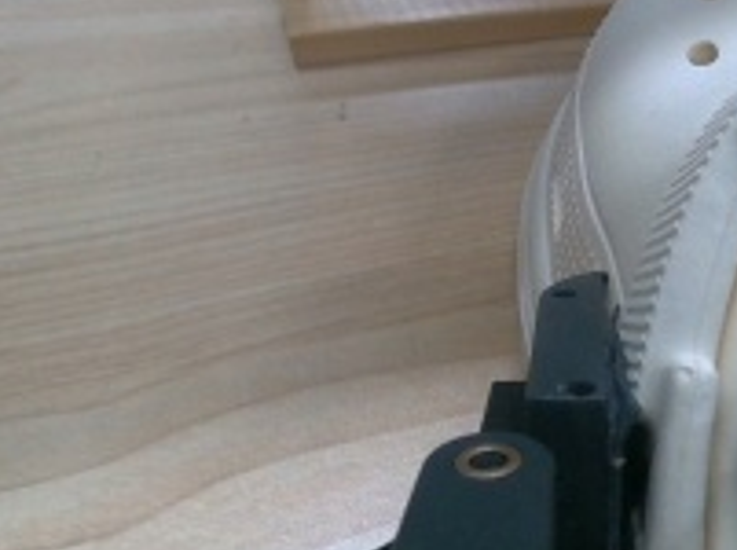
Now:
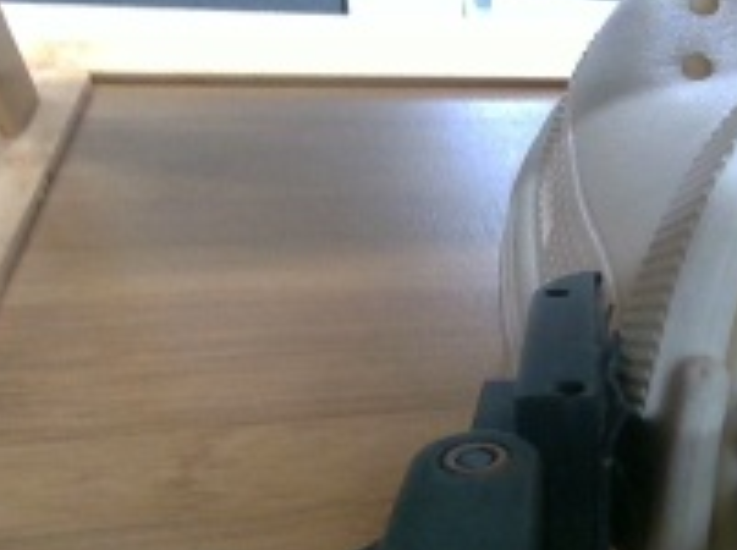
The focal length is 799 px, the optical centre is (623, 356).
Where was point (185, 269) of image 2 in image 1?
out of view
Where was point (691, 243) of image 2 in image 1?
moved
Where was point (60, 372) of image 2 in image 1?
out of view
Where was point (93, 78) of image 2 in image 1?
out of view
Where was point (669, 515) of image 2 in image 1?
moved
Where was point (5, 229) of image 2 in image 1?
out of view
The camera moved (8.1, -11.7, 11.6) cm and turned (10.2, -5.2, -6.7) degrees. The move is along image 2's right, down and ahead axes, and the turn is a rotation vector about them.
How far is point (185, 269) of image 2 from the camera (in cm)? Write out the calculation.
Match in image 1: out of view, so can't triangulate
Estimated depth ~ 19.6 cm
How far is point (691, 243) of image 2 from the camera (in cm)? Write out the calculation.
Match in image 1: it moved, so can't triangulate
Estimated depth ~ 8.6 cm
